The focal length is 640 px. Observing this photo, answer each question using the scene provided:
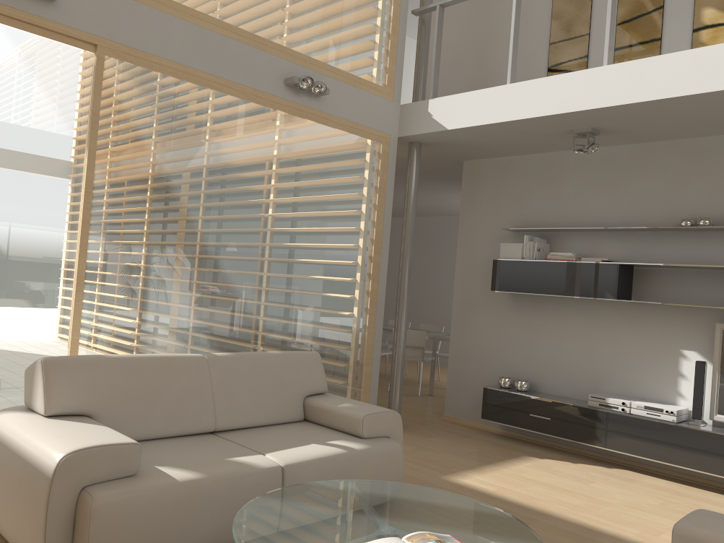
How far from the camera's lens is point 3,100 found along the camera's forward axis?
3.60m

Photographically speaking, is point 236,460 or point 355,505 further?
point 236,460

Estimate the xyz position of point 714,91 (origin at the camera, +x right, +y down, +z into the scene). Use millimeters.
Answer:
(2220, -1133, 4020)

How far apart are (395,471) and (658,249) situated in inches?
120

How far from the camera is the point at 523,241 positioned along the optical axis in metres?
6.14

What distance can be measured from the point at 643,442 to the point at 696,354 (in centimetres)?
80

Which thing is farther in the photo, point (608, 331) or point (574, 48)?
point (574, 48)

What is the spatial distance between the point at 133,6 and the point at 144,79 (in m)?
0.45

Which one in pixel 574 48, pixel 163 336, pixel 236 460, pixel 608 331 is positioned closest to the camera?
pixel 236 460

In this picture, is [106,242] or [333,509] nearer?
[333,509]

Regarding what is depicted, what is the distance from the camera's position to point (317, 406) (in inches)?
155

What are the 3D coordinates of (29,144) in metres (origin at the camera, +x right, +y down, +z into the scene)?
(-1.92, -0.74, 3.70)

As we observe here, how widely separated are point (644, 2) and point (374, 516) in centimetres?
498

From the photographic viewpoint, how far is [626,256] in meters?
5.44

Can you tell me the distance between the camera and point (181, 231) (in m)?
4.39

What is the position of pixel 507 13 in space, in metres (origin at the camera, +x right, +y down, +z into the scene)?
(1.47, -2.61, 6.47)

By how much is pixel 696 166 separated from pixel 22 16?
4.86 meters

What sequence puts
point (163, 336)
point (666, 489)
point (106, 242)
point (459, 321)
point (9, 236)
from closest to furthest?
point (9, 236), point (106, 242), point (163, 336), point (666, 489), point (459, 321)

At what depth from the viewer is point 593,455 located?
5490 mm

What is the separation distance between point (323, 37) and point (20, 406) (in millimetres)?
3569

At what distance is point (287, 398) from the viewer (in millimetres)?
3928

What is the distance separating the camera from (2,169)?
3.61 metres

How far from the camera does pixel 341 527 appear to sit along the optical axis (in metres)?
2.46
